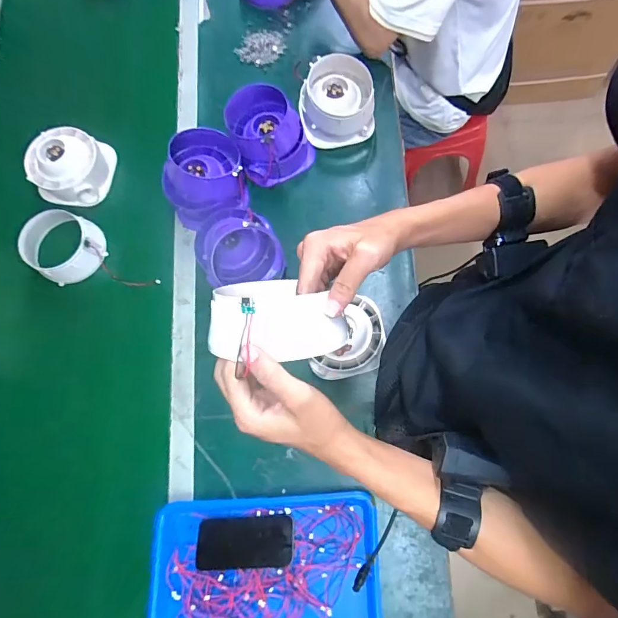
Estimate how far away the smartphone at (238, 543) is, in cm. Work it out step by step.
Opposite edges: (196, 544), (293, 540)
Physical size across the line of sight: about 14.8 cm
Size in pixels = sqrt((293 - 196)^2 + (544 - 540)^2) = 97 px
Focal length: about 400 px
Distance from the camera = focal length * physical size / size in pixels = 400 * 14.8 / 97 = 61.0 cm
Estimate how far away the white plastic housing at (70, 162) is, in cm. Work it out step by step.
Opposite edges: (23, 165), (116, 165)
Physical size across the line of sight: about 17.7 cm
Size in pixels = 116 - 23 = 93 px
Distance from the camera = focal length * physical size / size in pixels = 400 * 17.7 / 93 = 76.1 cm
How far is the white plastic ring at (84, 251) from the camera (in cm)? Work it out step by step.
Opposite edges: (17, 248), (107, 248)
Physical size across the line of sight: about 16.0 cm
Size in pixels = 107 - 17 = 90 px
Distance from the camera = focal length * physical size / size in pixels = 400 * 16.0 / 90 = 71.1 cm
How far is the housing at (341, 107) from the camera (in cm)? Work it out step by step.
Opposite edges: (335, 53), (335, 149)
Physical size across the line of sight: about 17.8 cm
Size in pixels = 149 - 53 = 96 px
Distance from the camera = focal length * physical size / size in pixels = 400 * 17.8 / 96 = 74.2 cm
